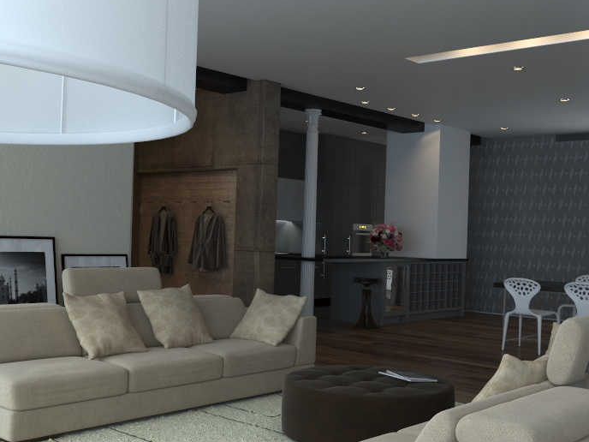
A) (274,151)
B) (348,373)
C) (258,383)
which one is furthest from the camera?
(274,151)

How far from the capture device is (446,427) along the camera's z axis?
2.36 meters

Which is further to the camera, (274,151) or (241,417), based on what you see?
(274,151)

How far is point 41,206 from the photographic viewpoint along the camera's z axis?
6653mm

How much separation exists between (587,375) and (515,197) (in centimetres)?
1004

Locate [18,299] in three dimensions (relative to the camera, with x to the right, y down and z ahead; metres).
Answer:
(-2.32, 0.66, 6.39)

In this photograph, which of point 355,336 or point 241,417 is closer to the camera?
point 241,417

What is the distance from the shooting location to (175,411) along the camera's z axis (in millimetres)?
5098

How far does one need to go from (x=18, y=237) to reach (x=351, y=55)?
3519 mm

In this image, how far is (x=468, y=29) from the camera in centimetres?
636

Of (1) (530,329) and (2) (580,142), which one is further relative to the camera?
(2) (580,142)

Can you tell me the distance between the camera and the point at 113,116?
3.77 ft

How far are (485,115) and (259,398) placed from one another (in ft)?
21.3

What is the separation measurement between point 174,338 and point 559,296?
27.6 ft

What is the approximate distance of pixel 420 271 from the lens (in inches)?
448

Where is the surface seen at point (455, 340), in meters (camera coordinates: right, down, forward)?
(1.98, 1.46, 9.29)

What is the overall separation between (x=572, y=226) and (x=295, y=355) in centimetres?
762

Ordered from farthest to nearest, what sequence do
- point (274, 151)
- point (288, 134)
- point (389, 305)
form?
point (288, 134) → point (389, 305) → point (274, 151)

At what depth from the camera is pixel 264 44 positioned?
7.10 metres

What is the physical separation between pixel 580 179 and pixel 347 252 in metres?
4.11

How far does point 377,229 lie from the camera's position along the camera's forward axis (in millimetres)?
11088

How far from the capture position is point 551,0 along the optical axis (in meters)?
5.51

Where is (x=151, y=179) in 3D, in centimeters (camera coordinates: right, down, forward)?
(-191, -56, 1021)
